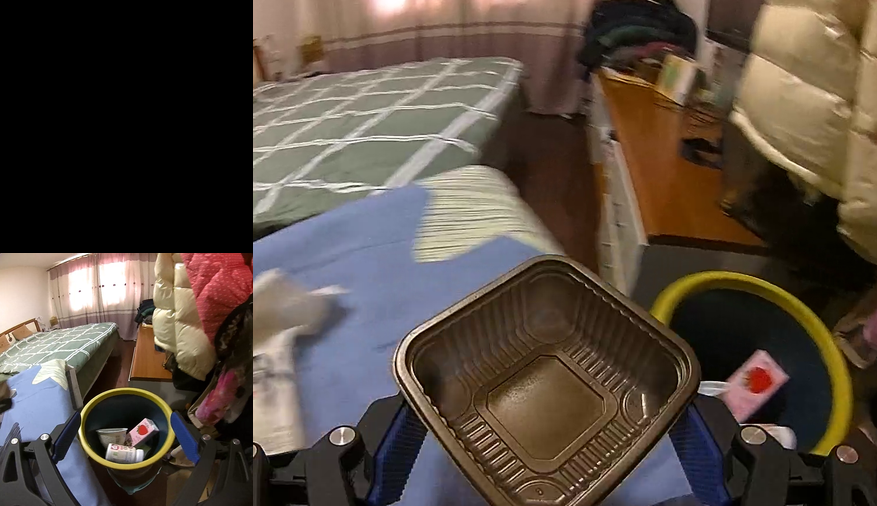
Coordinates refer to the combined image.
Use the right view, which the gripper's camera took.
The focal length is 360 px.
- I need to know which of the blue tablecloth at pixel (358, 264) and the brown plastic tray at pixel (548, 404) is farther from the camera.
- the blue tablecloth
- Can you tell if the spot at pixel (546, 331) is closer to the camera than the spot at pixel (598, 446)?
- no
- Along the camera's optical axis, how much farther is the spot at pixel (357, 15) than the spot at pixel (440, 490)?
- 79.5 inches
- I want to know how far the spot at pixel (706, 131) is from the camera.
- 46.6 inches
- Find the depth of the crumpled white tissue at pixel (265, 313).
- 7.1 inches
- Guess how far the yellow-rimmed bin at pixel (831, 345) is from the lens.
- 12.2 inches
